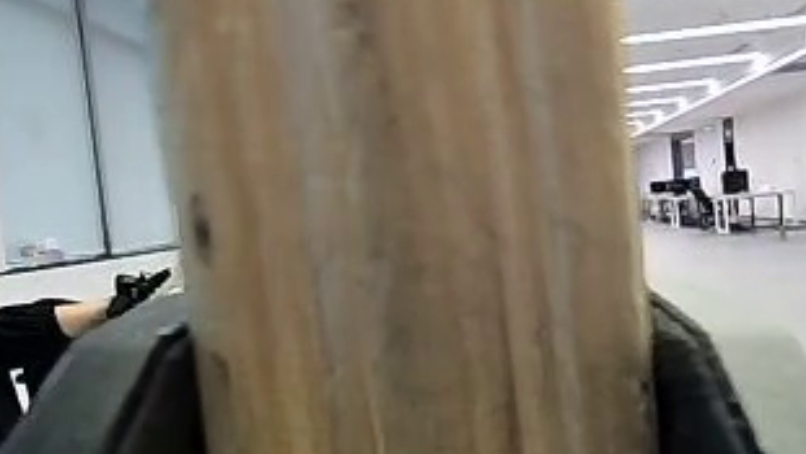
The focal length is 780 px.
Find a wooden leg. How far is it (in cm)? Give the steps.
Position in the image: (387, 27)
Opposite edges: (198, 362), (647, 320)
Apparent span = sqrt((647 - 198)^2 + (362 - 320)^2) = 451 px
Actual span ≈ 4.2 cm
Distance from the camera = focal length * actual span / apparent span = 780 * 4.2 / 451 = 7.3 cm
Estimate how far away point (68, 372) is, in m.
0.070
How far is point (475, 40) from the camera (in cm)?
7.1
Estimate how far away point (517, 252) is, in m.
0.072
